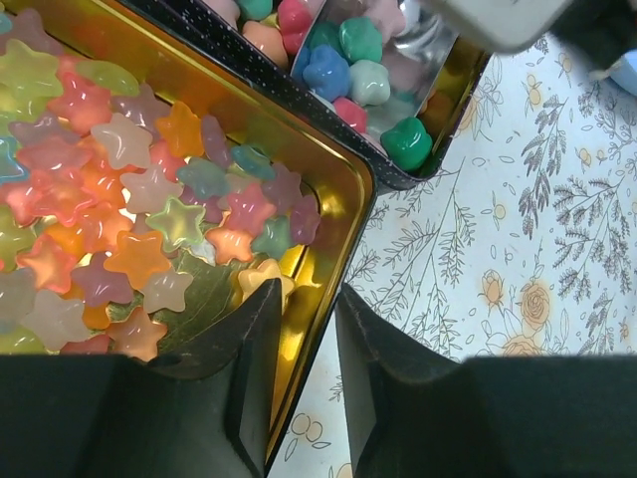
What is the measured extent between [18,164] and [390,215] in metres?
0.160

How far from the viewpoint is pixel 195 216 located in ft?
0.503

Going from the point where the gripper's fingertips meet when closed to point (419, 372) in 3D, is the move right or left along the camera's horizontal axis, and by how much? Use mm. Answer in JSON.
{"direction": "right", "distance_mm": 20}

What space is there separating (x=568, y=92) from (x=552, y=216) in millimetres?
95

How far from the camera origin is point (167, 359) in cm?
7.4

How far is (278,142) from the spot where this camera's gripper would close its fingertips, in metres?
0.059

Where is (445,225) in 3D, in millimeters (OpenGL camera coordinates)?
(76, 10, -220)

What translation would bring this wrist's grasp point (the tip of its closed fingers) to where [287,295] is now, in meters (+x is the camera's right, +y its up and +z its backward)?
(-0.008, -0.004, -0.013)

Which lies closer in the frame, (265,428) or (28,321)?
(265,428)

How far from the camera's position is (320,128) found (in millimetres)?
135

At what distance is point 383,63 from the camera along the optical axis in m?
0.190

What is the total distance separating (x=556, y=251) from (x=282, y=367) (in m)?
0.214

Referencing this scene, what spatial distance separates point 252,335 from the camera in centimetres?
9.1

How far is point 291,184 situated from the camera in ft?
0.559

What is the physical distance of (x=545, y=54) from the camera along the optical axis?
269 millimetres

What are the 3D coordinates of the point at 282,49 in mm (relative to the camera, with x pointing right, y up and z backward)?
(-12, 83, -167)

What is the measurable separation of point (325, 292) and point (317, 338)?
17 mm

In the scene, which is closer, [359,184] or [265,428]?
[265,428]

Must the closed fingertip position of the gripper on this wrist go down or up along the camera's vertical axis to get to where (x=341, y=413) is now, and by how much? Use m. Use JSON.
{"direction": "down", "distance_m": 0.064}

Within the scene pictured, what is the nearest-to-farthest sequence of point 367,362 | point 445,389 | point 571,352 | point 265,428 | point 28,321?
point 445,389 < point 367,362 < point 265,428 < point 28,321 < point 571,352

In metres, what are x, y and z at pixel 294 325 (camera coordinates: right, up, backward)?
(-0.006, -0.032, -0.152)

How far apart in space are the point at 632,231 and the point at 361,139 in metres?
0.283

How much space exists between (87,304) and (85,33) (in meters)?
0.094

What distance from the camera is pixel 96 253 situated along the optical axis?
13.7 cm

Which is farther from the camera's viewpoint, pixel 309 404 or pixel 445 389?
pixel 309 404

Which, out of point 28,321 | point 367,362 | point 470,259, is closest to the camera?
point 367,362

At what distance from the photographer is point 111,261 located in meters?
0.139
